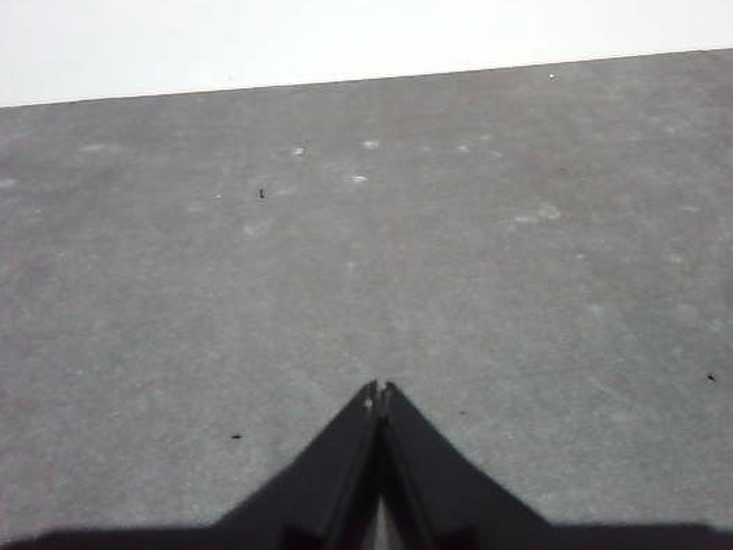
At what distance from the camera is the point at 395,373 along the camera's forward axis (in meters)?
0.30

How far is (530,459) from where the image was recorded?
0.26 m

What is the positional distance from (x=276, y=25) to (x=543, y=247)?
1.346 feet

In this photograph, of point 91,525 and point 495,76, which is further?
point 495,76

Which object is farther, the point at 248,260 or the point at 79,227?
the point at 79,227

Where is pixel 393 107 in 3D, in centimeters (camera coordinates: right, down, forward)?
(2.6, -16.5, 62.7)

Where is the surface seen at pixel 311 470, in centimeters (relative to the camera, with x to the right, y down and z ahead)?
(-0.8, 2.8, 9.3)

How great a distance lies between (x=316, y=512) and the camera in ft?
0.27

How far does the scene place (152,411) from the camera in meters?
0.29

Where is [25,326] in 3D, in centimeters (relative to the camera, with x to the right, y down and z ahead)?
(-18.7, 2.8, 35.5)

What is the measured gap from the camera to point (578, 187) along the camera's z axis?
462 millimetres

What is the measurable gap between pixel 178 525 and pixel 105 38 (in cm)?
55.9

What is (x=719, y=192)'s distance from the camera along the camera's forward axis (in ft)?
1.45

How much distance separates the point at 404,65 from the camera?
27.34 inches

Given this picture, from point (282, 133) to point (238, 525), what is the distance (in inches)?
21.04

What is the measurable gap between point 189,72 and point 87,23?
0.10 metres

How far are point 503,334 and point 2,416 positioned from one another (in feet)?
0.79

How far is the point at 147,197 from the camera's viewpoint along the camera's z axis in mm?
484

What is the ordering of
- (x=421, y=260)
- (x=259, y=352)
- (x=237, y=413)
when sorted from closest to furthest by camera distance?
1. (x=237, y=413)
2. (x=259, y=352)
3. (x=421, y=260)

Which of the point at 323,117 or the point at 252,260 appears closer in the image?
the point at 252,260

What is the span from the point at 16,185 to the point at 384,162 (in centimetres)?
29.4

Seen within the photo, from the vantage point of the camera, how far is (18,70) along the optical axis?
25.91 inches

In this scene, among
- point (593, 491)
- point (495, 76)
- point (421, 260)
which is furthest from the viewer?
point (495, 76)
